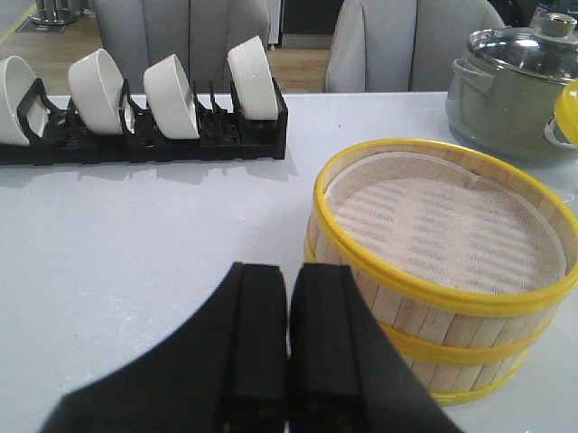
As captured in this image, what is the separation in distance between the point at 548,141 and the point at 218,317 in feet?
2.288

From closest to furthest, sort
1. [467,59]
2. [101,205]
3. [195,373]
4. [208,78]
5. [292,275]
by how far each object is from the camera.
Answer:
[195,373], [292,275], [101,205], [467,59], [208,78]

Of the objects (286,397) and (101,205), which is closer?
(286,397)

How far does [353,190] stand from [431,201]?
7.9 centimetres

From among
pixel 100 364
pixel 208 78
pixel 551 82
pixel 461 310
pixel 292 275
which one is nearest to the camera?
pixel 461 310

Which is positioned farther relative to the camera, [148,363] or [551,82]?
[551,82]

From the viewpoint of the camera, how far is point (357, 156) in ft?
1.410

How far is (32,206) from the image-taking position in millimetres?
522

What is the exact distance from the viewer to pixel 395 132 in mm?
753

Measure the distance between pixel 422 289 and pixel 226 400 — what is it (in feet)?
0.817

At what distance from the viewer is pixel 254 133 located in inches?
25.57

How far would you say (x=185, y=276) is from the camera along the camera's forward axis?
45.5 centimetres

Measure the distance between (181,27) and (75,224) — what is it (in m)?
0.999

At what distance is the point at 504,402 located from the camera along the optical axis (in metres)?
0.372

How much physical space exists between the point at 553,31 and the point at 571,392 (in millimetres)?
524

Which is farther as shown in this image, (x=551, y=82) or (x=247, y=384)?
(x=551, y=82)

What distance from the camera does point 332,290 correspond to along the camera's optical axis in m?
0.097

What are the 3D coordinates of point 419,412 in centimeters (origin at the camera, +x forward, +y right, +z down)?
(6.5, 1.9, 3.1)

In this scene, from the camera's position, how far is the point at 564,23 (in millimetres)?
654

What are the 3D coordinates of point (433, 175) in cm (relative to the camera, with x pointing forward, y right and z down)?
(46.8, 15.2, -2.2)

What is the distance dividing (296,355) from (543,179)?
701mm

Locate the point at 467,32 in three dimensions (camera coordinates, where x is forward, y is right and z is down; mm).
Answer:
(1011, 402, -373)

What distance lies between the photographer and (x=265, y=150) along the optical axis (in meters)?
0.642
